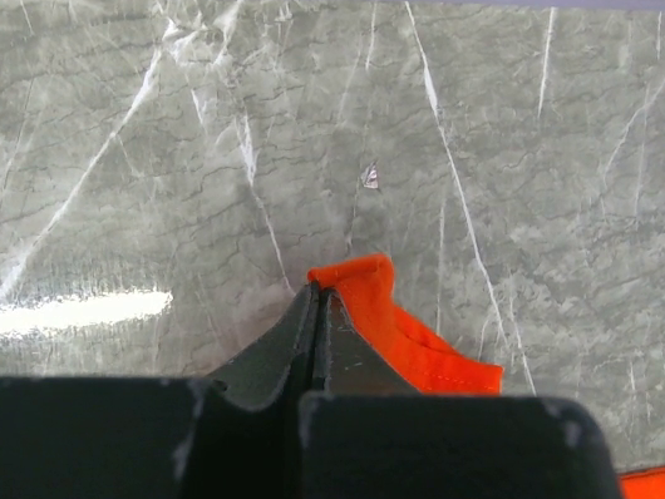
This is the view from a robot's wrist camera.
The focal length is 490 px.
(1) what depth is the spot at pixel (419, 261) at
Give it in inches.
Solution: approx. 9.5in
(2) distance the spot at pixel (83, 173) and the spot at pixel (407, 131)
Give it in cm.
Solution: approx. 15.0cm
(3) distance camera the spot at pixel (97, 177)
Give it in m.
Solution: approx. 0.206m
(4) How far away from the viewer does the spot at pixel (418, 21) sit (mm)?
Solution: approx. 250mm
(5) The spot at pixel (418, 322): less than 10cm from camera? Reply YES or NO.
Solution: NO
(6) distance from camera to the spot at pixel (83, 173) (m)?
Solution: approx. 0.205m
